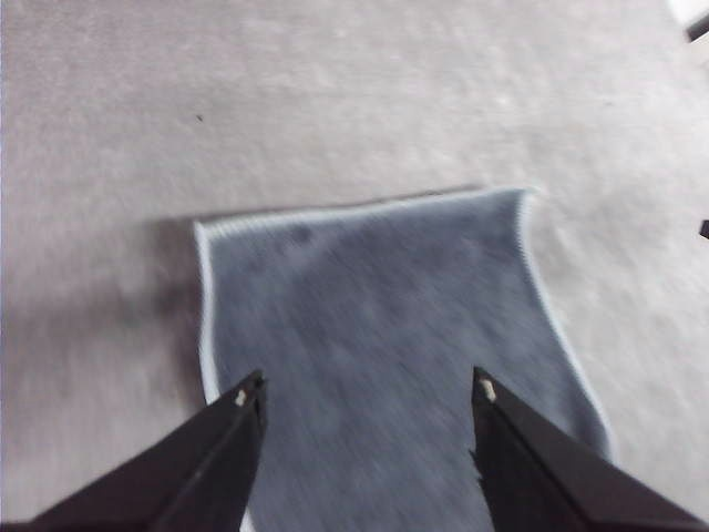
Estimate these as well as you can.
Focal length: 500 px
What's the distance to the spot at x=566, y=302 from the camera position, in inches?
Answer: Approximately 15.0 in.
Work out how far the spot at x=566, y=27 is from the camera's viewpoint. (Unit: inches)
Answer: Approximately 21.4 in.
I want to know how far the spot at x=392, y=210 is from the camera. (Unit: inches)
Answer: Approximately 12.0 in.
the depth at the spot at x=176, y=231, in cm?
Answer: Approximately 22.9 cm.
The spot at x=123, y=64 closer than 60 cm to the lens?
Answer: Yes.
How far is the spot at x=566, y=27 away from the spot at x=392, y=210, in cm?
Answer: Approximately 38.1 cm.
